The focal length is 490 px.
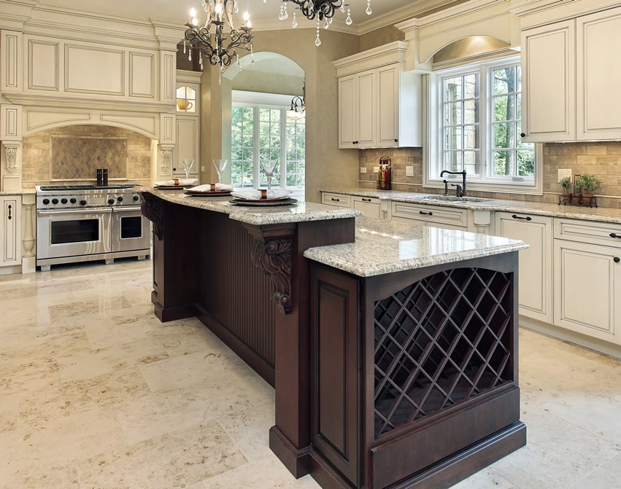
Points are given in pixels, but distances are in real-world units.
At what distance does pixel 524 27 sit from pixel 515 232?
63.2 inches

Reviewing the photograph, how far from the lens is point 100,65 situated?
6.14 metres

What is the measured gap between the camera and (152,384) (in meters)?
2.84

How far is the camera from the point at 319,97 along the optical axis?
617 cm

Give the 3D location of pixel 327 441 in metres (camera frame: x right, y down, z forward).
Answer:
(0.07, 0.77, 1.90)

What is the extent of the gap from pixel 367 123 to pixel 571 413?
4.12 m

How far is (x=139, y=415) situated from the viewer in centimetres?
247

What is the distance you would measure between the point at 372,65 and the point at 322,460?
4751mm

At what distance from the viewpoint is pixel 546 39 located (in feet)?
12.1

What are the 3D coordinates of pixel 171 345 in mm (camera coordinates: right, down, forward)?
(-984, 714, 3480)

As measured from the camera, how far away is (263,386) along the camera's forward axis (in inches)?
110

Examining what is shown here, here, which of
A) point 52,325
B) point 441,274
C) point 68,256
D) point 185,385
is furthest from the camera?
point 68,256

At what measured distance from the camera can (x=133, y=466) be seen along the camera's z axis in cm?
203

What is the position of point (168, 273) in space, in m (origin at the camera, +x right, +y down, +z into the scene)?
(-1.16, 0.24, 3.99)

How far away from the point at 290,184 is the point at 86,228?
13.8 ft

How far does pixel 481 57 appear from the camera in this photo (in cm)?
471

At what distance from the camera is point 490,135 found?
191 inches

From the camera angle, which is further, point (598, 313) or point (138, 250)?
point (138, 250)

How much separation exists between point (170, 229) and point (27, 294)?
6.56ft

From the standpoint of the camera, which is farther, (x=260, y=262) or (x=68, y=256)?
(x=68, y=256)

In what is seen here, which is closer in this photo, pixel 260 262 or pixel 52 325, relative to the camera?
pixel 260 262

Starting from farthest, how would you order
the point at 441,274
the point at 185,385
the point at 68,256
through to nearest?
1. the point at 68,256
2. the point at 185,385
3. the point at 441,274

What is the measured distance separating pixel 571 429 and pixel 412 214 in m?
2.68
